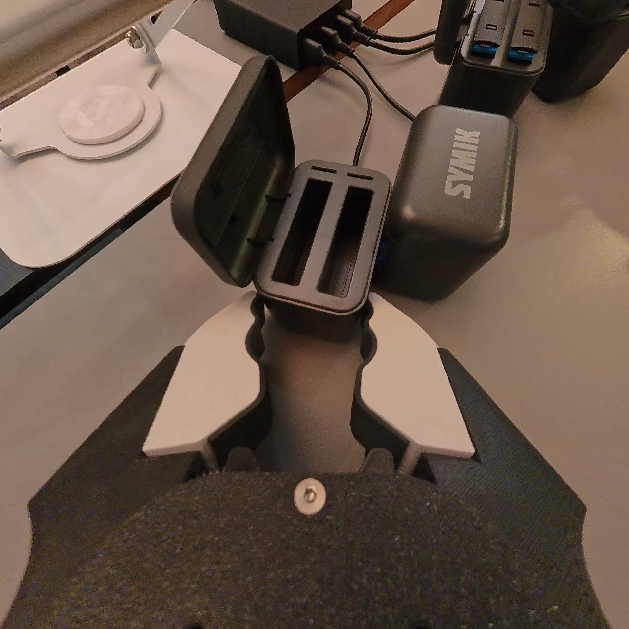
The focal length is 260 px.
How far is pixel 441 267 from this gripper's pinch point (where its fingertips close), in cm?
6.5

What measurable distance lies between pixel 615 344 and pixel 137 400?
8.75 inches

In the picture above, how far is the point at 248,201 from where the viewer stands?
0.341 feet

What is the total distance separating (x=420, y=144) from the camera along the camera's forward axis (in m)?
0.116

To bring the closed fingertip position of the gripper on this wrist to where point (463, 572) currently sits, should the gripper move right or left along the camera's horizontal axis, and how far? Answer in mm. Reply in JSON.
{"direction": "right", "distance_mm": 24}

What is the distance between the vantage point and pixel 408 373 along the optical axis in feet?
0.267

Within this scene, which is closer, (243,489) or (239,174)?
(243,489)

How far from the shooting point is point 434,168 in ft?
0.361

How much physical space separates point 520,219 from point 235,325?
0.190 meters

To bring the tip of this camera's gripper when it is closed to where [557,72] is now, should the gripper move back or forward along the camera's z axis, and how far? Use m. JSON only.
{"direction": "forward", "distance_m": 0.044}

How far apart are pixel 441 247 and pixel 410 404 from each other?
0.068m

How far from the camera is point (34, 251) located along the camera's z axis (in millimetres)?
170

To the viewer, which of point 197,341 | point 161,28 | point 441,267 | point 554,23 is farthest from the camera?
point 161,28

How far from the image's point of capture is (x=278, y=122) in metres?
0.109

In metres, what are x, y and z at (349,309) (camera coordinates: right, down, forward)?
(0.014, -0.002, 0.103)

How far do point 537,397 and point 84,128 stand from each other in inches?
13.43

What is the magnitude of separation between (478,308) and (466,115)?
0.316 ft

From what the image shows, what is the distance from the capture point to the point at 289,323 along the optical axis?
0.441 ft

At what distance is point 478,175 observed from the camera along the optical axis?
10.8cm

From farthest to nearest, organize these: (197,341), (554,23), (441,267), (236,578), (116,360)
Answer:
(554,23), (116,360), (441,267), (197,341), (236,578)

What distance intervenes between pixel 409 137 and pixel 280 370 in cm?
13.3

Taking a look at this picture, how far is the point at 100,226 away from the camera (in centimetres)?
17.6

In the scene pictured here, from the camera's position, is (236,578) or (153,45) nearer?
(236,578)

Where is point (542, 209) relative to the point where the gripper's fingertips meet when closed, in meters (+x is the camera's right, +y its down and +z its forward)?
(0.151, -0.060, 0.030)

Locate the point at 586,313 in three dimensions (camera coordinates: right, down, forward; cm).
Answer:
(15.3, -0.1, 14.9)

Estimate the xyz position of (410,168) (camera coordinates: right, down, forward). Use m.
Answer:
(0.041, -0.063, 0.113)

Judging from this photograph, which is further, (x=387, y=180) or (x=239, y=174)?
(x=387, y=180)
